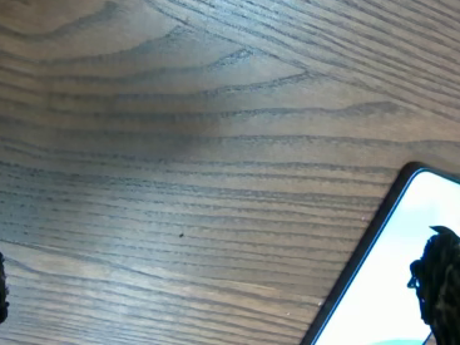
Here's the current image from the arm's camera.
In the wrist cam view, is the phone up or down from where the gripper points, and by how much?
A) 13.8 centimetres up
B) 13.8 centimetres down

B

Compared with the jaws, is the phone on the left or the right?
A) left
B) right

B

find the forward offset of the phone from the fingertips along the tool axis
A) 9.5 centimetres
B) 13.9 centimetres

A

